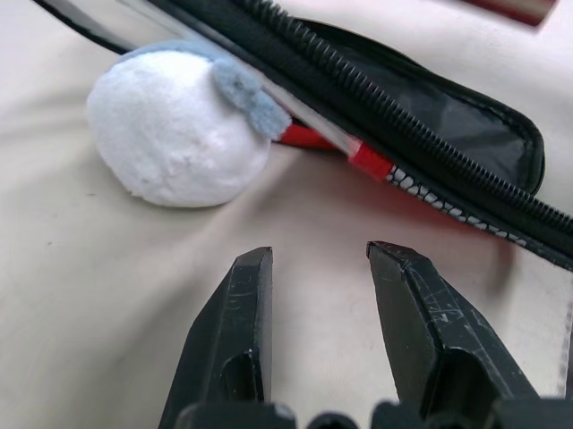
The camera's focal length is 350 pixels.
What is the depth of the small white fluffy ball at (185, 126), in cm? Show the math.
Actual span ≈ 6.6 cm
Edges: (121, 58), (244, 188)
Span in the image = √((244 - 121)² + (188 - 58)²) = 179 px
Distance from the camera = focal length · actual span / span in the image = 350 · 6.6 / 179 = 12.9 cm
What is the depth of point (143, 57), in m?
0.13
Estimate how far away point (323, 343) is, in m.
0.13
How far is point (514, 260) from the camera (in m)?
0.17
